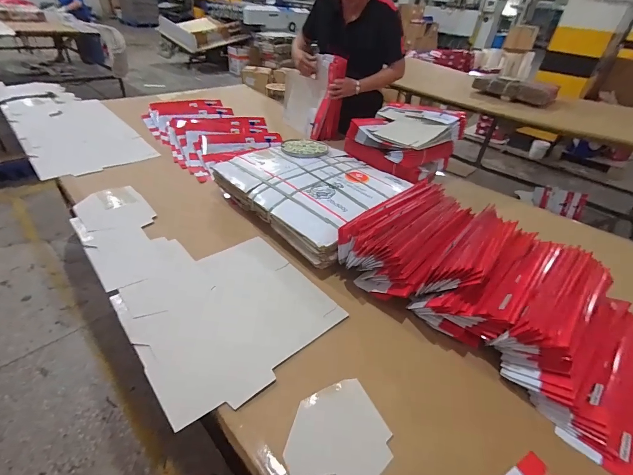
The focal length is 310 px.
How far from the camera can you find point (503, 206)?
1092mm

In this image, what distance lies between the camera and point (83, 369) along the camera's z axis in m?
1.189

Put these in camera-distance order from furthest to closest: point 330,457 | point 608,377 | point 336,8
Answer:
point 336,8
point 608,377
point 330,457

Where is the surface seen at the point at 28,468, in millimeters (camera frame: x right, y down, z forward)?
(-871, 698, 947)

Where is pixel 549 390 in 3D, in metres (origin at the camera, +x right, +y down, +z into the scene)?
(0.391, 0.256, 0.526)

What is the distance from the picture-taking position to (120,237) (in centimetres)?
81.8

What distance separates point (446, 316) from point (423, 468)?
0.922 feet

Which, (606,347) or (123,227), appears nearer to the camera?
(606,347)

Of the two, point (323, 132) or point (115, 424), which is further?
point (323, 132)

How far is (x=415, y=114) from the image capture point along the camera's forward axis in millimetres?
1289

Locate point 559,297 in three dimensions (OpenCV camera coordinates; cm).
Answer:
(47.3, 11.7, 60.8)

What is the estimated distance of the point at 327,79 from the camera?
1465 millimetres

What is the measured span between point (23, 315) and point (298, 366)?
4.863ft

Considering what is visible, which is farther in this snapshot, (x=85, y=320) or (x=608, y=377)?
(x=85, y=320)

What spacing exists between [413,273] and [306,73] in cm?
125.9

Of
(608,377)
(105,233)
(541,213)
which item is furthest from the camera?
(541,213)

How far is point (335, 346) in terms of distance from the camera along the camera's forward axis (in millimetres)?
606

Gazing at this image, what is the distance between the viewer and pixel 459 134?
46.69 inches

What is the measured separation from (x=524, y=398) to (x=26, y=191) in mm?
2912

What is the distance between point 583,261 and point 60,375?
5.479 feet

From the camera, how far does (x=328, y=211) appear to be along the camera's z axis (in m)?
0.819

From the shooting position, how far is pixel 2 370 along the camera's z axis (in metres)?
1.215

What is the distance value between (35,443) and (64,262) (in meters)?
0.927
